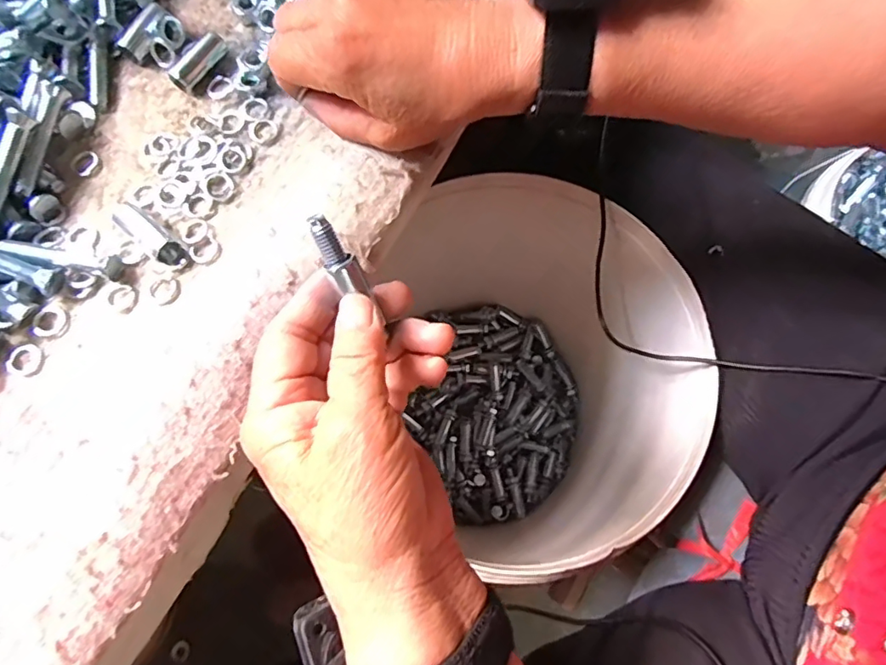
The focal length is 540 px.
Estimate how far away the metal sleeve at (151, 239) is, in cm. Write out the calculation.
Edges: (118, 205), (184, 266)
Physical size ≈ 4.2 cm
Size in the image = √((184 - 118)² + (266 - 205)²) = 90 px
Distance from the camera = focal length · physical size / size in the image = 540 · 4.2 / 90 = 25.2 cm
